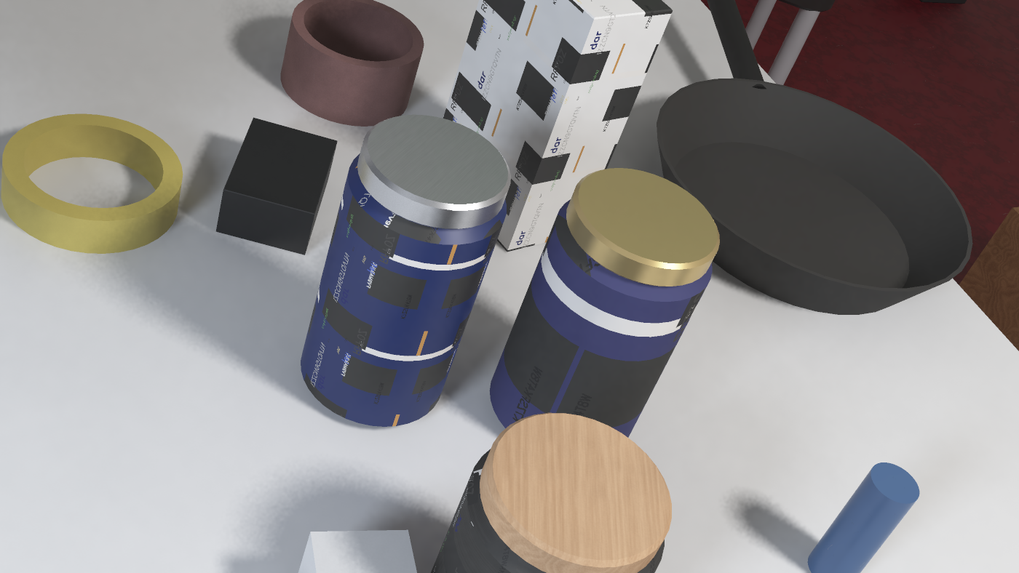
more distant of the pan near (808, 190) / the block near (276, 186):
pan
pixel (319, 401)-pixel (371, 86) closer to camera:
pixel (319, 401)
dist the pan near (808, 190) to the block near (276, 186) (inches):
16.9
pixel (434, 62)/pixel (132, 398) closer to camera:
pixel (132, 398)
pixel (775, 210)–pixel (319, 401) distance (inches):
16.4
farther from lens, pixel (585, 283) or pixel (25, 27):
pixel (25, 27)
